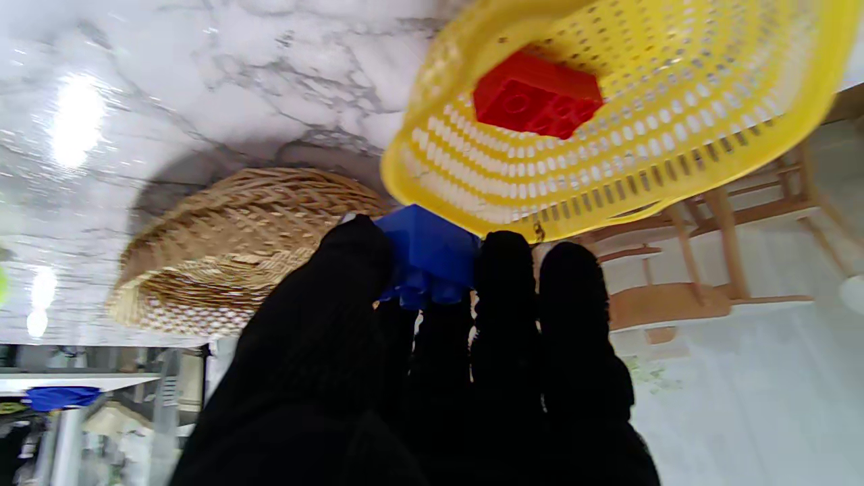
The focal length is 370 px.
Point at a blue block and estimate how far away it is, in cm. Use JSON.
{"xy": [436, 248], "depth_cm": 11.3}
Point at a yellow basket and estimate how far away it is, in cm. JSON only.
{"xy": [718, 69], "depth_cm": 18.4}
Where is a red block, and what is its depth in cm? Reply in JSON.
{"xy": [538, 98], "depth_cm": 19.0}
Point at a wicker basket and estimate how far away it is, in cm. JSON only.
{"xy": [211, 257], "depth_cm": 21.6}
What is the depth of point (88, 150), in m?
0.22
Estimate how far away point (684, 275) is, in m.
0.53
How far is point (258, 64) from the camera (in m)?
0.18
